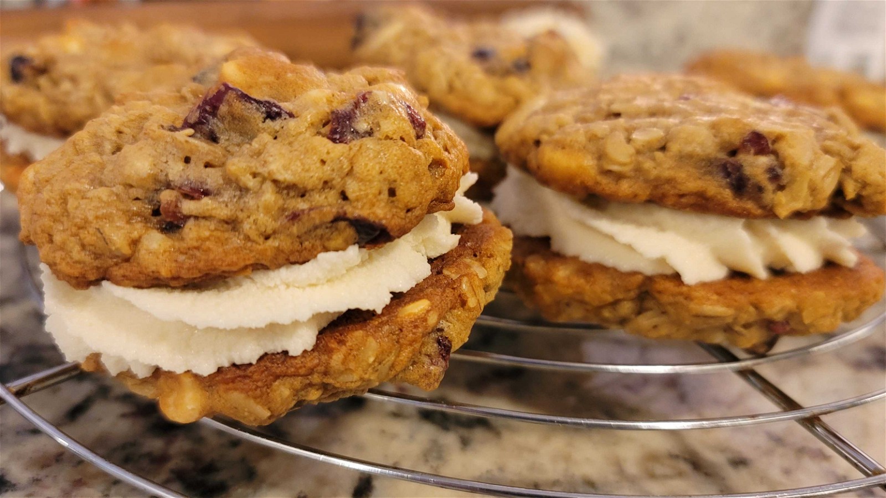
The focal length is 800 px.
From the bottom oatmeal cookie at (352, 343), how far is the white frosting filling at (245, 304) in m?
About 0.018 m
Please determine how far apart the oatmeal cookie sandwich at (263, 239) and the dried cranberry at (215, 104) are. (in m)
About 0.025 m
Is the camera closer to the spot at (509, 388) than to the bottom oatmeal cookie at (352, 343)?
No
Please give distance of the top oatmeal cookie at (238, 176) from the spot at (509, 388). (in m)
About 0.077 m
